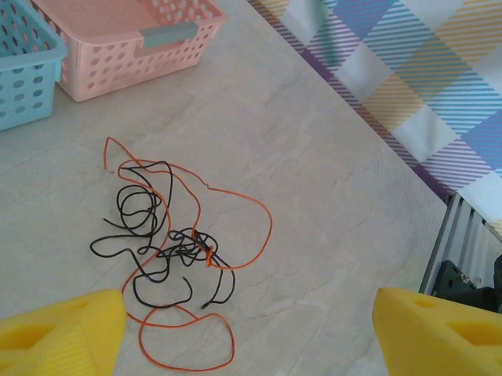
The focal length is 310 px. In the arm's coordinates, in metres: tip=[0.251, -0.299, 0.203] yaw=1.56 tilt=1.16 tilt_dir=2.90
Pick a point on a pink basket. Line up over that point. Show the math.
Pink basket: pixel (118, 48)
Where the gripper would land: (134, 374)
Error right in the picture ≈ -0.082 m
Error up in the picture ≈ 0.252 m
Picture right, in the arm's axes = (cos(yaw), sin(yaw)) = (cos(1.56), sin(1.56)) = (0.011, 1.000)
Picture up, in the arm's axes = (-sin(yaw), cos(yaw)) = (-1.000, 0.011)
Move = error right × picture right + error up × picture up = -0.082 × (0.011, 1.000) + 0.252 × (-1.000, 0.011) = (-0.253, -0.079) m
Goal = tip + move = (0.251, -0.299) + (-0.253, -0.079) = (-0.002, -0.378) m
Length of the move = √((-0.253)² + (-0.079)²) = 0.265 m
Lined up before the move (within 0.02 m)? 0.265 ≥ 0.02, so no
